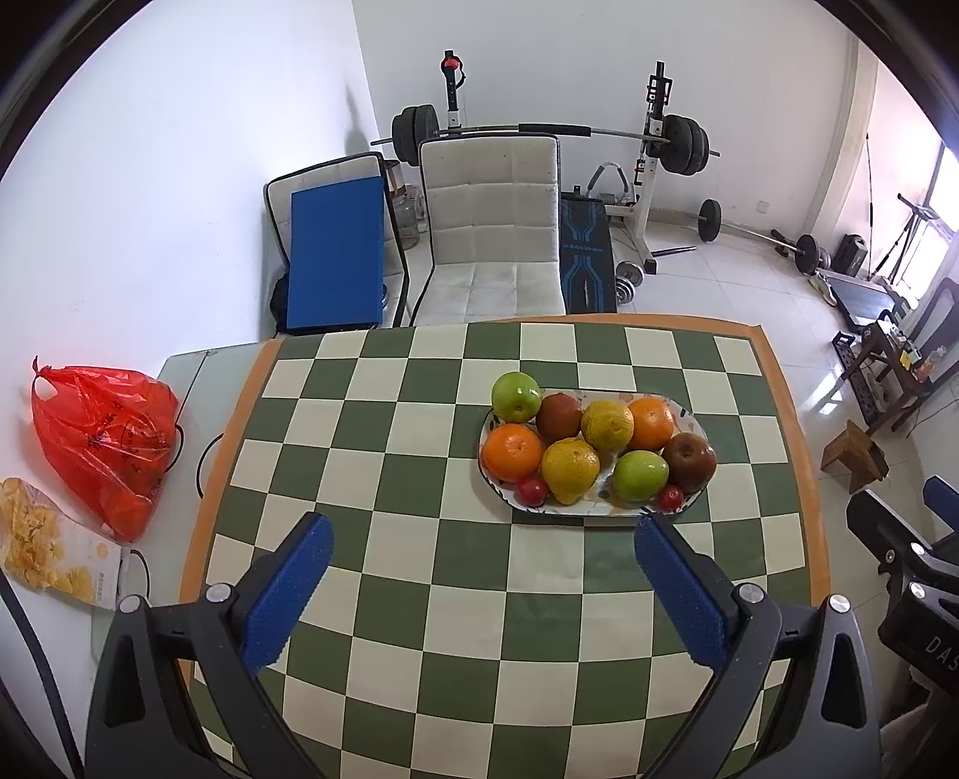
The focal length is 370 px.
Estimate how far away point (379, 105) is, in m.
1.50
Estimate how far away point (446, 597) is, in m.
0.35
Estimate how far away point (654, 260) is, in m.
1.69
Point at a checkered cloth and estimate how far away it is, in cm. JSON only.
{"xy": [464, 637], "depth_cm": 32.5}
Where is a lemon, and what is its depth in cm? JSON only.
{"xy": [570, 464], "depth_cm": 35.1}
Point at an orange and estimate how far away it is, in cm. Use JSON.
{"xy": [510, 455], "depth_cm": 37.2}
